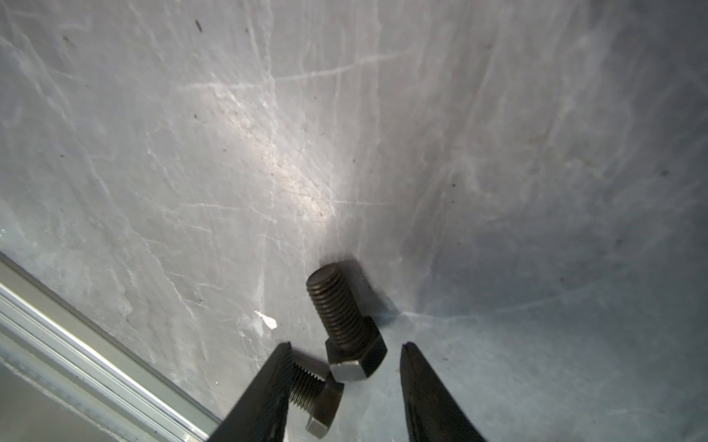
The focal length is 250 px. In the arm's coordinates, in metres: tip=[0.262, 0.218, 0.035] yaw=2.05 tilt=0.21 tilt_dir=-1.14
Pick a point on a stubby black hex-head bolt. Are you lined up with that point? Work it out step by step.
Stubby black hex-head bolt: pixel (355, 344)
Spot straight below the gripper: (344, 349)
Gap right in the image: about 0.004 m
Gap up in the image: about 0.000 m
Image right, in the arm's axes = (cos(yaw), sin(yaw)) = (cos(2.05), sin(2.05)) = (-0.461, 0.887)
Image up, in the arm's axes = (-sin(yaw), cos(yaw)) = (-0.887, -0.461)
Move = gap right * image right + gap up * image up = 0.004 * (-0.461, 0.887) + 0.000 * (-0.887, -0.461) = (-0.002, 0.004) m
Goal = tip + move = (0.262, 0.218) + (-0.002, 0.004) = (0.260, 0.222) m
Length of the move = sqrt((-0.002)^2 + 0.004^2) = 0.004 m
Lined up (within 0.02 m)? 0.004 < 0.02, so yes
